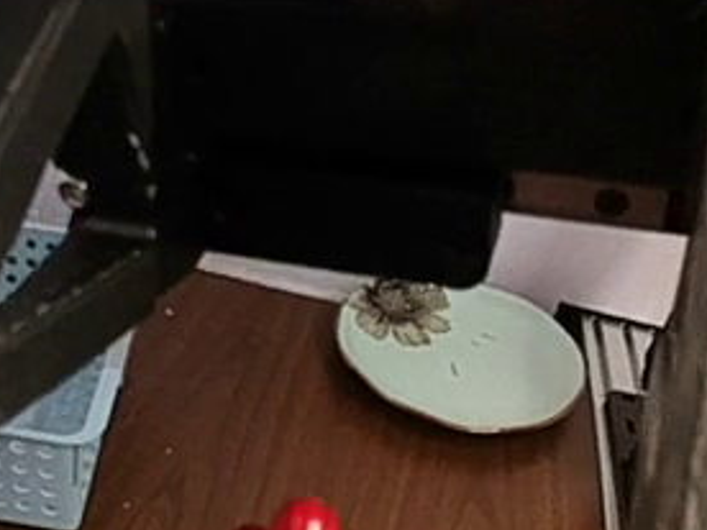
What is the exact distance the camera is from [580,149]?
0.129 m

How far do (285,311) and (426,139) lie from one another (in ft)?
1.871

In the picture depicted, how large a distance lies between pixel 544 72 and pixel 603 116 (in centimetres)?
1.1

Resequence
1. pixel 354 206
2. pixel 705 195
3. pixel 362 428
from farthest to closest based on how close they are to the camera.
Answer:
1. pixel 362 428
2. pixel 354 206
3. pixel 705 195

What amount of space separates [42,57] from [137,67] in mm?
25

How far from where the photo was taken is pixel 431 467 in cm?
56.8

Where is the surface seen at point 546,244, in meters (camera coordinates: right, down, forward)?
(0.170, -0.017, 0.748)

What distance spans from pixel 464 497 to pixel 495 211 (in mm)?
445

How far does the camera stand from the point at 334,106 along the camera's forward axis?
13.6cm

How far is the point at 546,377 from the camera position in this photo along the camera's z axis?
0.657 metres

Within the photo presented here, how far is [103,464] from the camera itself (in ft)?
1.677

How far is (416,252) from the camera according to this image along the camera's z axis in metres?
0.143

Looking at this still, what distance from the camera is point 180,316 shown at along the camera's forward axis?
26.06 inches

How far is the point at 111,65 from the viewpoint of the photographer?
0.118 m

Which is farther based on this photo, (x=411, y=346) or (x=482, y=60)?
(x=411, y=346)

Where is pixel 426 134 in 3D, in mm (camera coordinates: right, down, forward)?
(12, -21, 135)

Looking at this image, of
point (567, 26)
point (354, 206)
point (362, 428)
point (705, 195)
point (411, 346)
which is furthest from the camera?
point (411, 346)

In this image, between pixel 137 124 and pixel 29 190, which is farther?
pixel 137 124

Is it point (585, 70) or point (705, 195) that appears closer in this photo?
point (705, 195)

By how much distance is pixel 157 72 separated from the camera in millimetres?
127

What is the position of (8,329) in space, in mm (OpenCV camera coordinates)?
(-42, 8, 99)

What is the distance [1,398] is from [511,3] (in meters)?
0.084

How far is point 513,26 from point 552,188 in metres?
0.030
